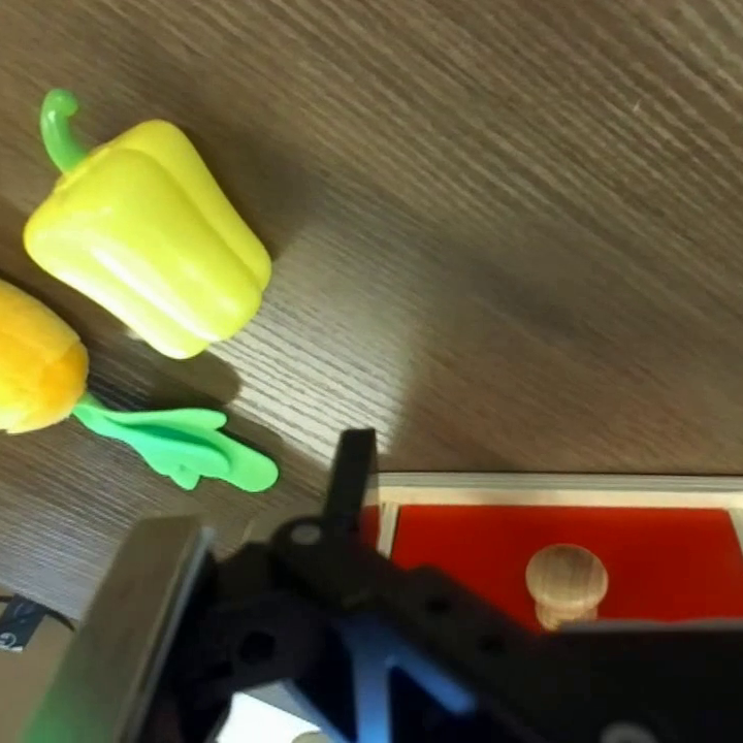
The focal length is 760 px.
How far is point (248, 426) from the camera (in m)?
0.276
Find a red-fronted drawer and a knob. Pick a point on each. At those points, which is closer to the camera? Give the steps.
Red-fronted drawer: at (659, 561), depth ~ 22.8 cm
Knob: at (567, 577), depth ~ 20.5 cm
Comparison: 20.5 < 22.8
Closer: knob
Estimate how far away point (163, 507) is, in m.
0.305
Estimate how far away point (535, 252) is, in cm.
22.6
